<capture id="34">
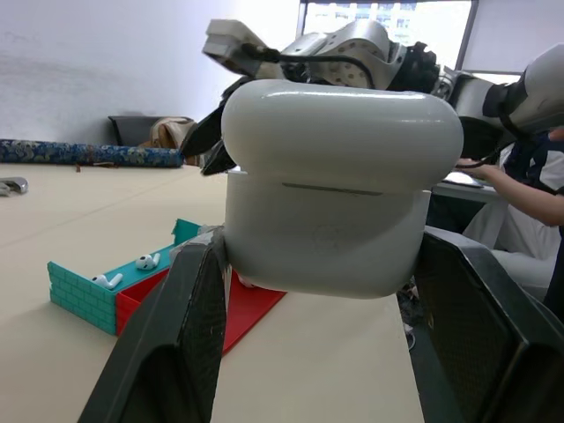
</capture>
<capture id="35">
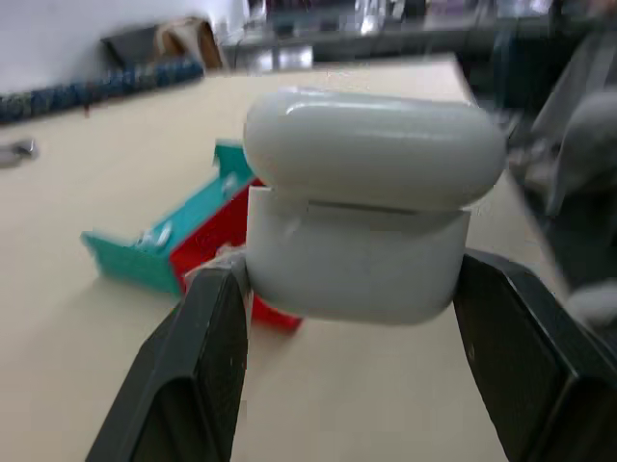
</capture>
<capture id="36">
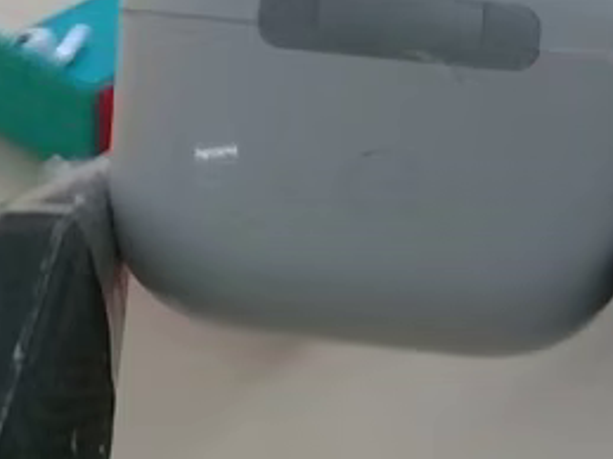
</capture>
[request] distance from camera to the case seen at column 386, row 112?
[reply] Approximately 86 mm.
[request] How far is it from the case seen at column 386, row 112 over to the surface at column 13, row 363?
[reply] Approximately 40 mm.
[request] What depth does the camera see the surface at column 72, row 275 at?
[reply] 82 mm.
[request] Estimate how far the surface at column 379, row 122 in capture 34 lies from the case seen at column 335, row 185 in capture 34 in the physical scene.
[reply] Looks like 18 mm.
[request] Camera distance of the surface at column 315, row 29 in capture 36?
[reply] 84 mm or so.
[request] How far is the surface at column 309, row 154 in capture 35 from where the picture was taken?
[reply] The camera is 72 mm from the surface at column 309, row 154 in capture 35.
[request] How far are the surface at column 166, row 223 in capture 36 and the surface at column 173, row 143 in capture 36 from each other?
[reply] Looks like 8 mm.
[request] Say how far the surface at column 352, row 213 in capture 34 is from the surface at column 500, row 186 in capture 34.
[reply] Just about 1095 mm.
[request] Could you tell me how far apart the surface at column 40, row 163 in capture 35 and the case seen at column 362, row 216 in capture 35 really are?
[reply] roughly 494 mm
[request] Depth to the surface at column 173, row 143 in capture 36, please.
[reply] Estimated at 88 mm.
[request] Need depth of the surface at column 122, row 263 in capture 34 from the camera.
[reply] The surface at column 122, row 263 in capture 34 sits about 340 mm away.
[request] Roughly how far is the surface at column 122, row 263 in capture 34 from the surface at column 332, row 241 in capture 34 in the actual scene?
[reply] Close to 306 mm.
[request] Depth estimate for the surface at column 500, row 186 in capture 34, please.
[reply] That's 987 mm.
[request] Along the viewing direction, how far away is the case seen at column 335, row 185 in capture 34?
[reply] 82 mm or so.
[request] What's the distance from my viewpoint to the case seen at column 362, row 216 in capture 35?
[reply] That's 84 mm.
